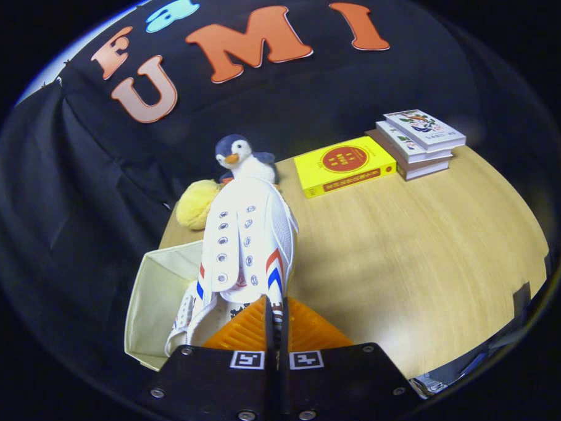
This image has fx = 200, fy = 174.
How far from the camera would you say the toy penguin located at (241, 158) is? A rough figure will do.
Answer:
roughly 512 mm
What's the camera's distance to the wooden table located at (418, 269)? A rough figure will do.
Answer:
roughly 293 mm
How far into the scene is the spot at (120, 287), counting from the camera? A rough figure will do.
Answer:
roughly 666 mm
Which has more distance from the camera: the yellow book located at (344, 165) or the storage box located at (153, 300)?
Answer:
the yellow book
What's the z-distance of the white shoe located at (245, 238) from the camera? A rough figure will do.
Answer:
roughly 159 mm
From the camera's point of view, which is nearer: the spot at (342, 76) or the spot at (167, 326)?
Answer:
the spot at (167, 326)
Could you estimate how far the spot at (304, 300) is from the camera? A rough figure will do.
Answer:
roughly 330 mm
